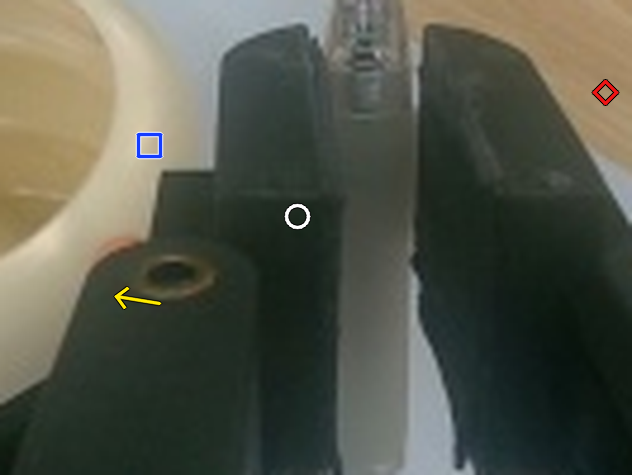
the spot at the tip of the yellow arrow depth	7.2 cm.
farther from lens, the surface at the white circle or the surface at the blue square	The surface at the blue square.
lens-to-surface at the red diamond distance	34.3 cm.
